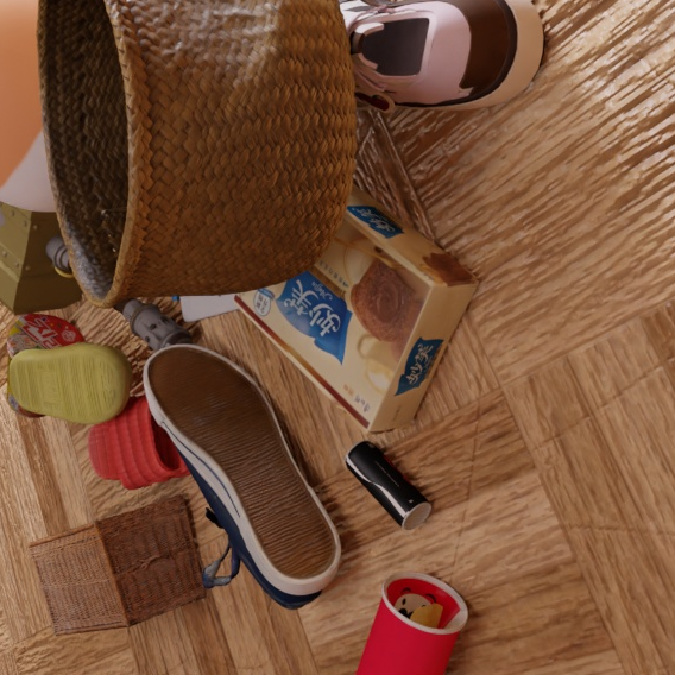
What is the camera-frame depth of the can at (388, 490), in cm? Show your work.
Opposite edges: (353, 446), (423, 523)
True size across the line of sight ≈ 8.8 cm
Size in the image = √((423 − 353)² + (523 − 446)²) = 104 px
Focal length ≈ 1090 px
Depth = focal length × true size / size in the image = 1090 × 8.8 / 104 = 92.2 cm
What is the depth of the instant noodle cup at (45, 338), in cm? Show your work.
Opposite edges: (62, 317), (11, 409)
True size across the line of sight ≈ 13.2 cm
Size in the image = √((62 − 11)² + (409 − 317)²) = 105 px
Depth = focal length × true size / size in the image = 1090 × 13.2 / 105 = 137.0 cm
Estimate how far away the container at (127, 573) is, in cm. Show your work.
Opposite edges: (42, 592), (197, 542)
True size across the line of sight ≈ 18.2 cm
Size in the image = √((197 − 42)² + (592 − 542)²) = 163 px
Depth = focal length × true size / size in the image = 1090 × 18.2 / 163 = 121.7 cm
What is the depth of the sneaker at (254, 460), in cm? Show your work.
Opposite edges: (172, 344), (321, 592)
True size across the line of sight ≈ 28.3 cm
Size in the image = √((321 − 172)² + (592 − 344)²) = 289 px
Depth = focal length × true size / size in the image = 1090 × 28.3 / 289 = 106.7 cm
